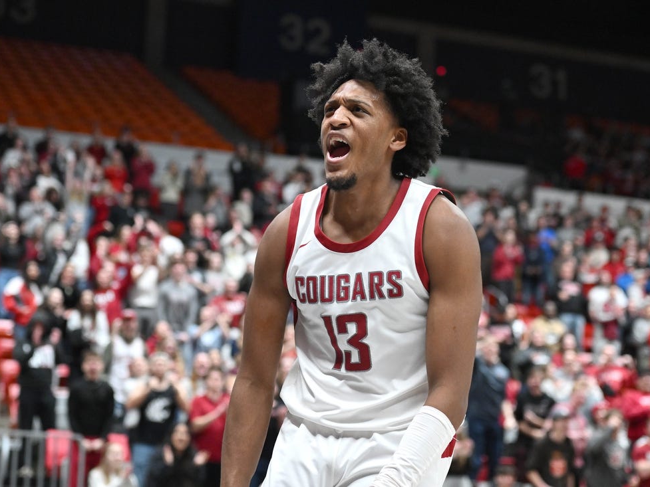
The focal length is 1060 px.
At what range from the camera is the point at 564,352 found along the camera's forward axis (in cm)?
1336

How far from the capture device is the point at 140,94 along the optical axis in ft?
74.1

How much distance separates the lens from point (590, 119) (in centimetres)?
2838

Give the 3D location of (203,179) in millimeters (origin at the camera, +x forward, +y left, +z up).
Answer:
(16609, 1907, 1011)

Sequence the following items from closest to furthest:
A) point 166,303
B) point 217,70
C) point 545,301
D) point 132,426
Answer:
point 132,426, point 166,303, point 545,301, point 217,70

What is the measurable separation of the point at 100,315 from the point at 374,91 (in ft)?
28.0

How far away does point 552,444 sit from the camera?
10.6 metres

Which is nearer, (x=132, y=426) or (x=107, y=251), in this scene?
(x=132, y=426)

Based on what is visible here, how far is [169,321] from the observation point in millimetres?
12398

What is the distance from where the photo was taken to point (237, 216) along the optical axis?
1573cm

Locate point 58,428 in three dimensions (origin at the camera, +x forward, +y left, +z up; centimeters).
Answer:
(1070, 268, -187)

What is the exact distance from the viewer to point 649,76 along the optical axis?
29.8 metres

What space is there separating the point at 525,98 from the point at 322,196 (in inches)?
976

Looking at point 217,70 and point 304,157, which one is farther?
point 217,70

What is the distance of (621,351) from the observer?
50.4 ft

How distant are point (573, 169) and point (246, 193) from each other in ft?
33.5

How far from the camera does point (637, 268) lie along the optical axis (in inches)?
702

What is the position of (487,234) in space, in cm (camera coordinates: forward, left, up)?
(1666, -255, 14)

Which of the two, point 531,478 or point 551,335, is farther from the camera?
point 551,335

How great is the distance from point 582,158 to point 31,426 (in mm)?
17107

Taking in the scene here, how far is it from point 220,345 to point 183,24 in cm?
1480

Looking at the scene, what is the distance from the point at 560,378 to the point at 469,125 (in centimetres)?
1241

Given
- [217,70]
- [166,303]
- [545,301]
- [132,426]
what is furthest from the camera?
[217,70]
